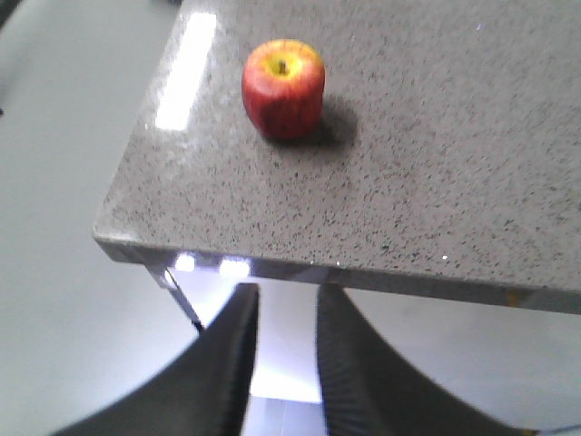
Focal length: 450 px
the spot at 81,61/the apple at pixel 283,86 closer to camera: The apple at pixel 283,86.
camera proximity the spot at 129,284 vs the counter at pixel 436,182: The counter at pixel 436,182.
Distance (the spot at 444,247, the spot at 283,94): 6.2 in.
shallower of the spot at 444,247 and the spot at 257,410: The spot at 444,247.
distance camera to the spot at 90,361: 43.9 in.
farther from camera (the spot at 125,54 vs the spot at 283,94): The spot at 125,54.
